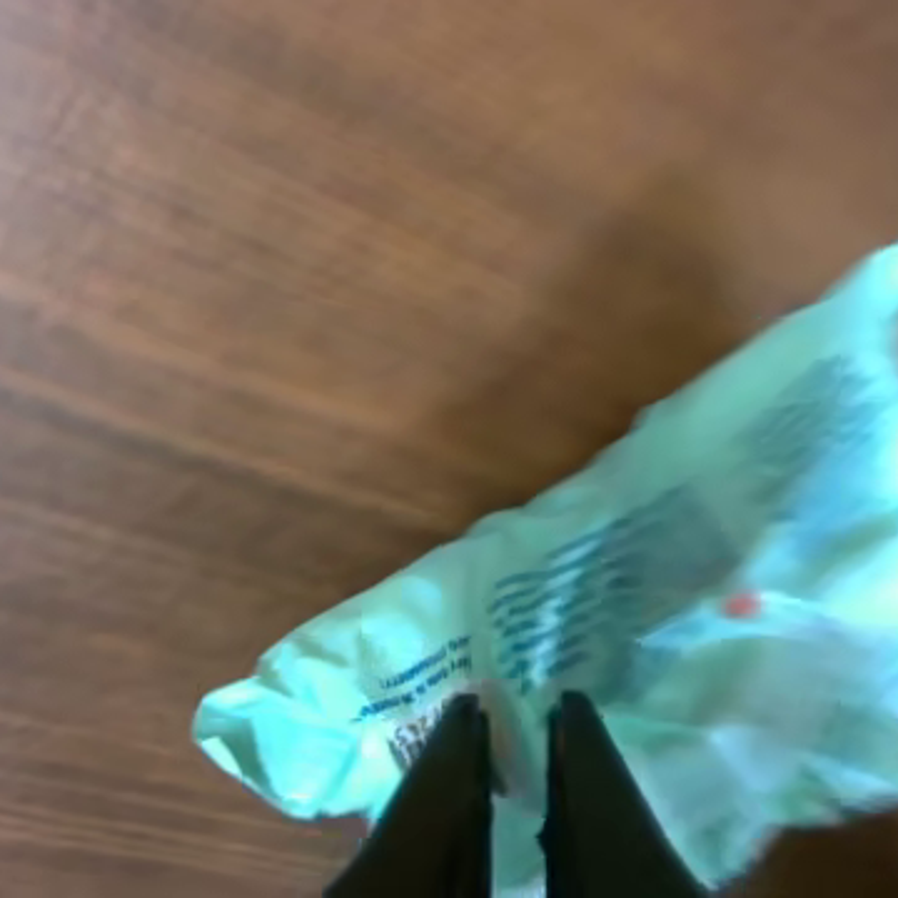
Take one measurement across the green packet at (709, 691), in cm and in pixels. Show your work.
Real span ≈ 5.6 cm
Edges: (572, 480), (796, 825)
Apparent span = √((796 - 572)² + (825 - 480)²) = 411 px
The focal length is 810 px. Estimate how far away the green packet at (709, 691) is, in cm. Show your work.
Depth = focal length × real span / apparent span = 810 × 5.6 / 411 = 11.0 cm
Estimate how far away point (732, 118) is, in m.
0.14
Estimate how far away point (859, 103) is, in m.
0.14
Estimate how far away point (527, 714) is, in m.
0.10
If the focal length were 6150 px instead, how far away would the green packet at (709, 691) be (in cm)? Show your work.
Depth = focal length × real span / apparent span = 6150 × 5.6 / 411 = 83.8 cm
